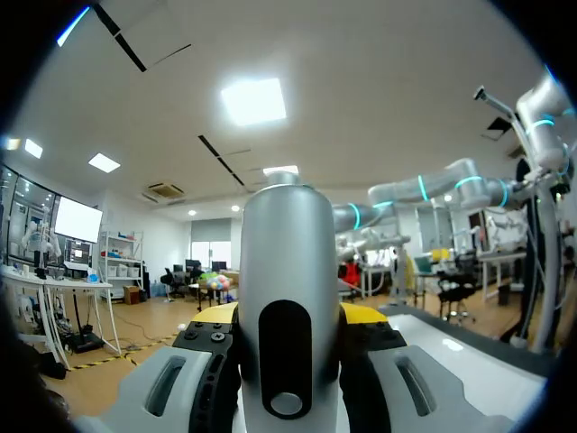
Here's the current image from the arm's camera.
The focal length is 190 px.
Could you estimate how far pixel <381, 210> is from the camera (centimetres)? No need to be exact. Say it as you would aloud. seventy-three centimetres
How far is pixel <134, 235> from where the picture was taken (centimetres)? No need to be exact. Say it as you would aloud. three hundred sixty-four centimetres
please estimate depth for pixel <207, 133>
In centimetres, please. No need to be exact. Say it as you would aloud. two hundred fourteen centimetres
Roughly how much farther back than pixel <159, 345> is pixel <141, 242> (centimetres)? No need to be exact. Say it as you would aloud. two hundred eighteen centimetres
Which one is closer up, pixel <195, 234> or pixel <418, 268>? pixel <418, 268>
